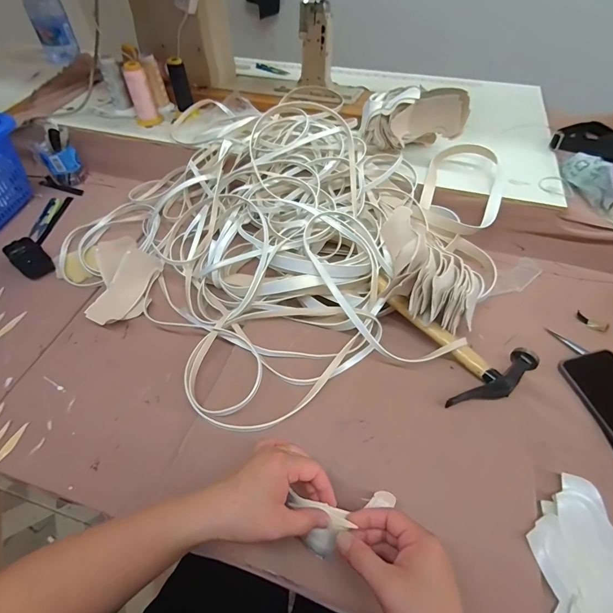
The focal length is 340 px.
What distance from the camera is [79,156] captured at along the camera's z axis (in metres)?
0.775

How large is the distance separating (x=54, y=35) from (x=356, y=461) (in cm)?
140.1

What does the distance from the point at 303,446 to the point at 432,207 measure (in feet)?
1.511

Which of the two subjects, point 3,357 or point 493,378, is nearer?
point 493,378

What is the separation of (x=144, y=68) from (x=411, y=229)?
2.267 feet

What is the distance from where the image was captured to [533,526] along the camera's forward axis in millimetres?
366

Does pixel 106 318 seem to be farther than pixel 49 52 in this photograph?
No

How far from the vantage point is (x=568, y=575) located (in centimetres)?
35.5

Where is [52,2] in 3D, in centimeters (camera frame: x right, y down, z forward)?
(-72.3, -86.7, 94.0)

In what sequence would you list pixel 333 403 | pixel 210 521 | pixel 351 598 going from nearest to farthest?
pixel 210 521 → pixel 351 598 → pixel 333 403

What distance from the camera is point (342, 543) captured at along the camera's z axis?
0.307m

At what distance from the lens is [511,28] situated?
5.194 ft

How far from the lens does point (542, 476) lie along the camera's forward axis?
41.1 centimetres

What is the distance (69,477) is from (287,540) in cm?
28.2

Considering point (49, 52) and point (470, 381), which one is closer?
point (470, 381)

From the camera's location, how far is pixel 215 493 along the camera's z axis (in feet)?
0.966

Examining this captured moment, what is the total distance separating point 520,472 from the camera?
0.409m

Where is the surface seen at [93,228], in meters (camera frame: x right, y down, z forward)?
(-0.436, -0.160, 0.682)

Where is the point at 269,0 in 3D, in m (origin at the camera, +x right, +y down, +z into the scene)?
(-0.182, -1.506, 1.645)

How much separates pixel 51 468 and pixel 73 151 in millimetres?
673

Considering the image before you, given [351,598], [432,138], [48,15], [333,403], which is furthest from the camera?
[48,15]

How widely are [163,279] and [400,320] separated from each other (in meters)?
0.426

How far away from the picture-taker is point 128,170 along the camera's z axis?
84.5 cm
